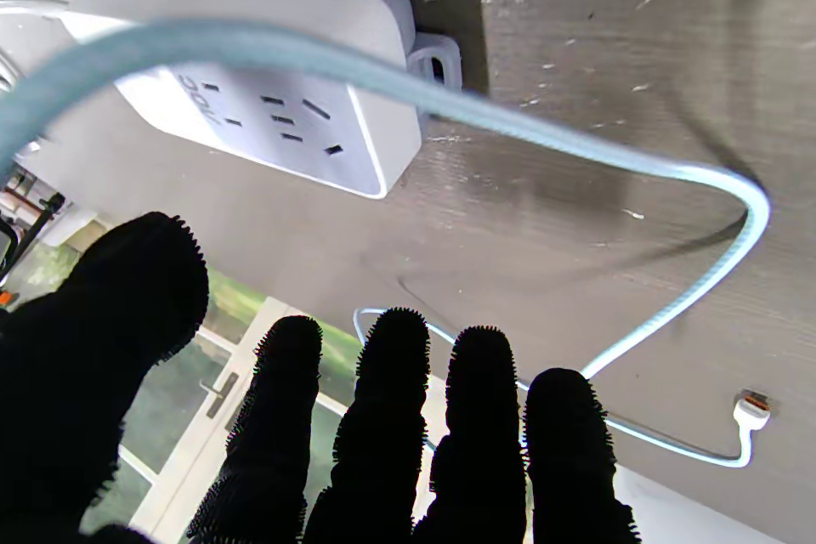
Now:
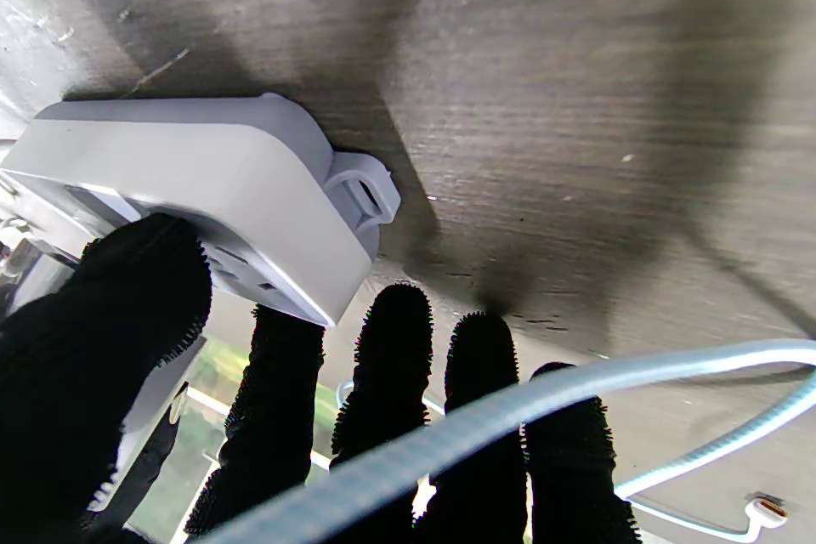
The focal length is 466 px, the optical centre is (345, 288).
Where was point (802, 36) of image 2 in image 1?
out of view
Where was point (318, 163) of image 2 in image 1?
moved
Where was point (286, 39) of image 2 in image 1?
out of view
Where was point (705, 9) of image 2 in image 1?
out of view
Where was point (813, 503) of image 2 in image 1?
out of view
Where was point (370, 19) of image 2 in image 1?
out of view
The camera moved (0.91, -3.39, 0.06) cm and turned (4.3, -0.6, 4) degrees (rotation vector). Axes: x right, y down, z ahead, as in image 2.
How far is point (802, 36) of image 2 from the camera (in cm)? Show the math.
In image 1: out of view, so can't triangulate
Depth by eye ~ 4.0 cm
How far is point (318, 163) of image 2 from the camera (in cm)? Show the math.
In image 1: it moved, so can't triangulate
Depth by eye ~ 8.9 cm
